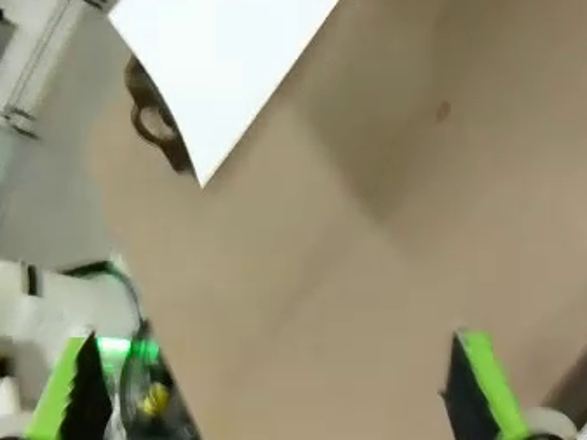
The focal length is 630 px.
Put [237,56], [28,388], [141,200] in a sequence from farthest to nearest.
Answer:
[28,388] > [141,200] > [237,56]

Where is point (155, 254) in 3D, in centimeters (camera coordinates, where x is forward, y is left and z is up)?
(70.0, 15.5, -4.1)

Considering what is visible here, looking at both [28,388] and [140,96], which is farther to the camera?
[28,388]

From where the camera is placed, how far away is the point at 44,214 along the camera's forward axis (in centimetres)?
340.0

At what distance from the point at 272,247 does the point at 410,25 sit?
22.5cm

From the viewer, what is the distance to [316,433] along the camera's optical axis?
45.8cm

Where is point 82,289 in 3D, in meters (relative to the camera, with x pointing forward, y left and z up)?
(0.899, 0.313, -0.108)

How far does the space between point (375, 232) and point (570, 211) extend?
156 mm

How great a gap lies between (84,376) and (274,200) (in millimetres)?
446

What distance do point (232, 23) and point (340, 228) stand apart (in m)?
0.193

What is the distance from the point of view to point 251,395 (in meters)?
0.521

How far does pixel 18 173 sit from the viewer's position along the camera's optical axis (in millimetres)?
4030

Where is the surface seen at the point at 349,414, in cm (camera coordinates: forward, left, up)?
(44.1, -4.1, -14.2)

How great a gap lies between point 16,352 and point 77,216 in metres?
0.967

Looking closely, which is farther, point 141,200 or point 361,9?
point 141,200

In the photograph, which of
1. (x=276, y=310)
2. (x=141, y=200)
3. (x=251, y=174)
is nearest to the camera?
(x=276, y=310)

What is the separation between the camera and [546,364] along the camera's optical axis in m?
0.343

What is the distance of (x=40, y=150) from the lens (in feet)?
12.332

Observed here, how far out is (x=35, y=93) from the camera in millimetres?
4140

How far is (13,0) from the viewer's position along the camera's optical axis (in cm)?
374.9

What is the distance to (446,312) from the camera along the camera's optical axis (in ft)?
1.326

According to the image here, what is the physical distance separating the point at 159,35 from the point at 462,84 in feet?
0.734
